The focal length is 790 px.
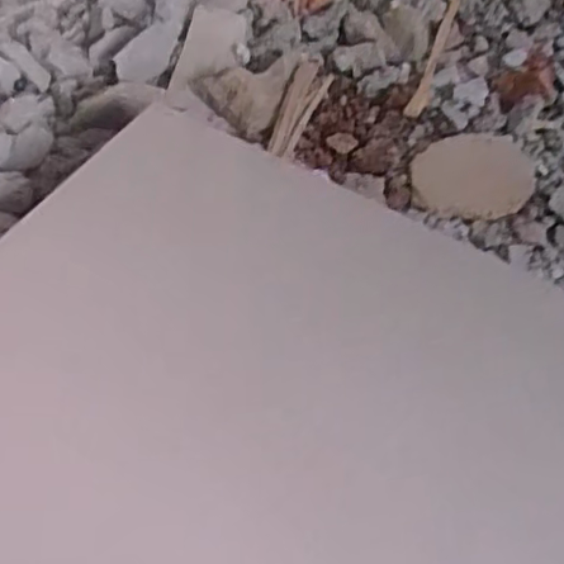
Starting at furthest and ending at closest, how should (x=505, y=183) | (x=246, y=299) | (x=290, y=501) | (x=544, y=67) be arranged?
(x=544, y=67), (x=505, y=183), (x=246, y=299), (x=290, y=501)

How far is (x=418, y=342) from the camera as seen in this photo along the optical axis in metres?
0.513

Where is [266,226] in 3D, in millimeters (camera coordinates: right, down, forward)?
(-11, -39, 556)

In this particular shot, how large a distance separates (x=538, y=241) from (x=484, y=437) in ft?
0.640

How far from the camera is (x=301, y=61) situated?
0.727m

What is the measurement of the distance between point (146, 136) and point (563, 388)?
343 mm

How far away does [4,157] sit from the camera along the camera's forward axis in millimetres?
663

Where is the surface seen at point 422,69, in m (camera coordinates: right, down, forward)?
(0.134, -0.203, 0.744)

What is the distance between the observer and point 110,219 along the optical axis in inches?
22.04

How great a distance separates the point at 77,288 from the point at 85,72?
0.279 m

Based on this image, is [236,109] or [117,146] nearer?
[117,146]

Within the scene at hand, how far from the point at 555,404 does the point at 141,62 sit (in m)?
0.484

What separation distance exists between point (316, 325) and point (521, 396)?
0.458 feet

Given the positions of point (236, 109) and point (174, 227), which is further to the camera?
point (236, 109)

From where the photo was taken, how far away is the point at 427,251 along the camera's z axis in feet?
1.765

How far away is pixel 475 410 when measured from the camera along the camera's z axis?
0.493 metres

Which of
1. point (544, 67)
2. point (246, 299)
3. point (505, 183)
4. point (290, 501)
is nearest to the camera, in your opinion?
point (290, 501)

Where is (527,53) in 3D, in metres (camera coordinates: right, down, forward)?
(0.237, -0.220, 0.751)

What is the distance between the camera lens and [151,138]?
585mm

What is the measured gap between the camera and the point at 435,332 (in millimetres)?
513

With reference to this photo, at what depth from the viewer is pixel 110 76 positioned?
73.1cm

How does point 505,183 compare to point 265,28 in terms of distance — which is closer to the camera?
point 505,183

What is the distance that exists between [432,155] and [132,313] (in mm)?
303
